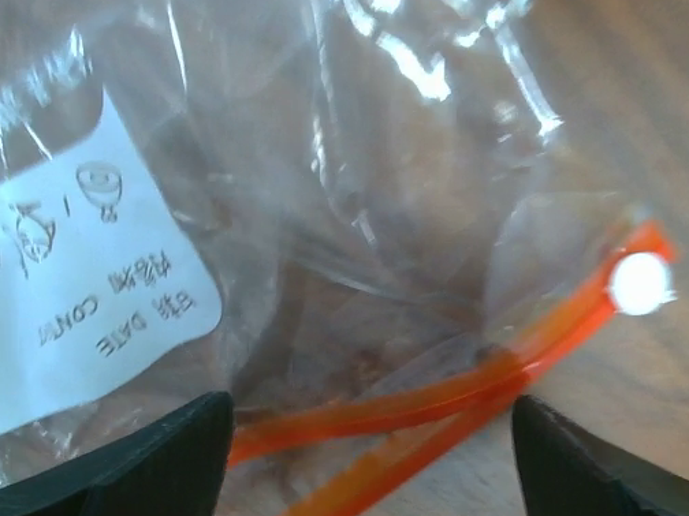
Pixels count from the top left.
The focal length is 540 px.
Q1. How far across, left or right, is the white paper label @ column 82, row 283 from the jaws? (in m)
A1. left 0.077 metres

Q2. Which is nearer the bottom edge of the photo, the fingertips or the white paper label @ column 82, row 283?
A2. the fingertips

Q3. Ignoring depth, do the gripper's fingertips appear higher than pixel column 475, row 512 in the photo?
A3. yes

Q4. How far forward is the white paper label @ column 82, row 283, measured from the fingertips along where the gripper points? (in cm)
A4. 2.2 centimetres

